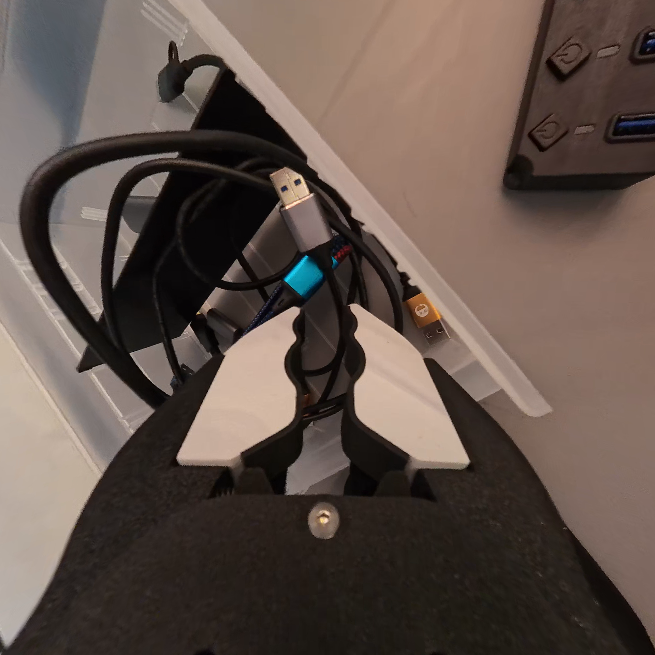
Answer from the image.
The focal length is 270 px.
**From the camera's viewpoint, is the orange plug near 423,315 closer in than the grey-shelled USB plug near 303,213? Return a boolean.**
False

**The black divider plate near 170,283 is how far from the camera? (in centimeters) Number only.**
16.4

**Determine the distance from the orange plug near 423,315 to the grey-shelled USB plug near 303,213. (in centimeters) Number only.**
8.4

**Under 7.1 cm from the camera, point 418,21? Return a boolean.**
False

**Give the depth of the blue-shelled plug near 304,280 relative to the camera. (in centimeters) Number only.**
12.9

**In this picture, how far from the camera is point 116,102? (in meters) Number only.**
0.224

